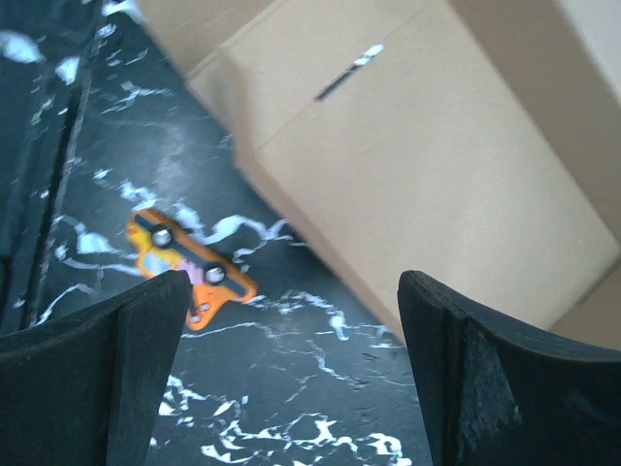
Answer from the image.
[request] What about the toy car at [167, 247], within 30 cm of the jaw tips? Answer yes or no.
[reply] Yes
